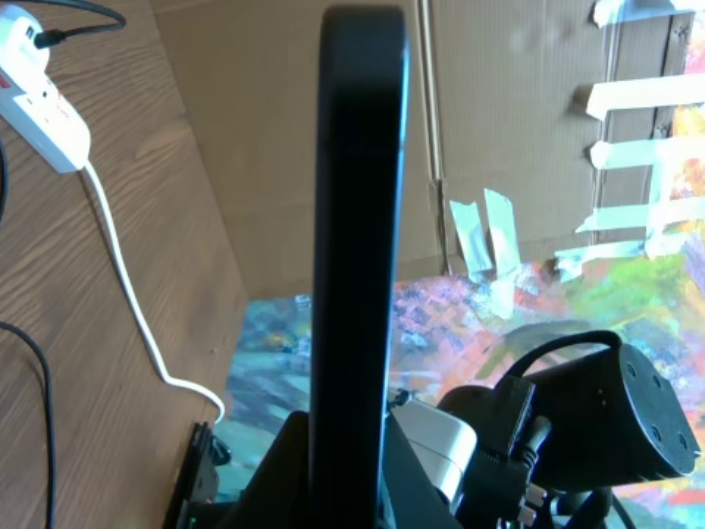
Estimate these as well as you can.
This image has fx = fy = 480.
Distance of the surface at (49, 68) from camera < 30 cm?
No

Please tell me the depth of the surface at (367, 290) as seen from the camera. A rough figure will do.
5 cm

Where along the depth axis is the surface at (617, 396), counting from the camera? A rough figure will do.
21 cm

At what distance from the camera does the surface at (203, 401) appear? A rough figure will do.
73 cm

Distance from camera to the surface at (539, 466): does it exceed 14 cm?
Yes

